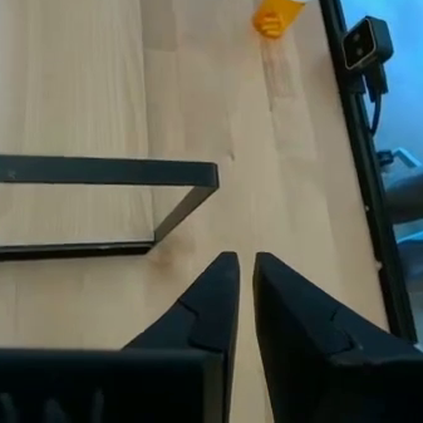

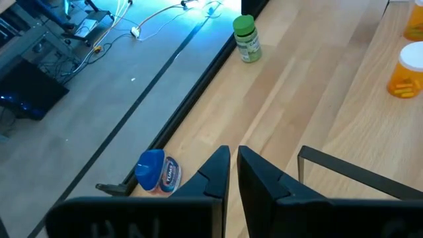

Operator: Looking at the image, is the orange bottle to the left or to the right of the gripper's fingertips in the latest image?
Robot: right
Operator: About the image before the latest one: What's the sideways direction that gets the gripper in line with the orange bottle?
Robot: right
